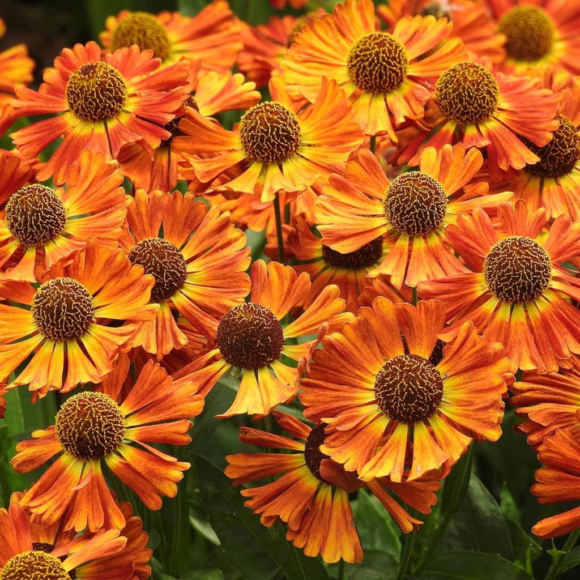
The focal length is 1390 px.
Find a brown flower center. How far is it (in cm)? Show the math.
Pixel: (408, 388)
Endpoints: (379, 371), (438, 406)
Span in the image = sqrt((438 - 379)^2 + (406 - 371)^2) = 69 px
Physical span ≈ 1.8 cm
Distance from the camera = focal length * physical span / span in the image = 1390 * 1.8 / 69 = 36.3 cm
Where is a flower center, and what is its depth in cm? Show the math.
Pixel: (89, 426)
Endpoints: (64, 449), (116, 403)
Span in the image = sqrt((116 - 64)^2 + (449 - 403)^2) = 69 px
Physical span ≈ 1.9 cm
Distance from the camera = focal length * physical span / span in the image = 1390 * 1.9 / 69 = 38.3 cm
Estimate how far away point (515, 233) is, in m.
0.40
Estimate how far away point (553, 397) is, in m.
0.38
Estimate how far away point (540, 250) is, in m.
0.40
